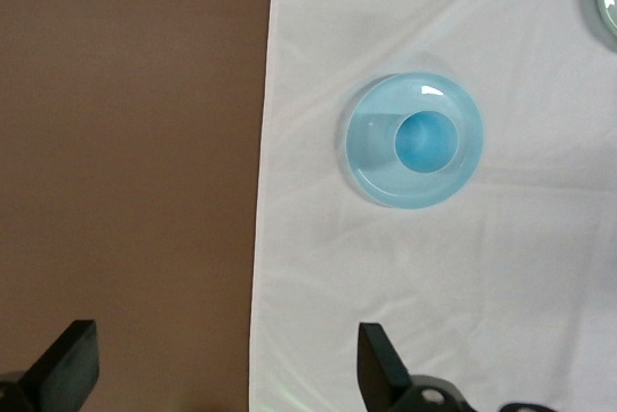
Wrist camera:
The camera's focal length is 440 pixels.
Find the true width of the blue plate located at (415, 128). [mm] 184 millimeters
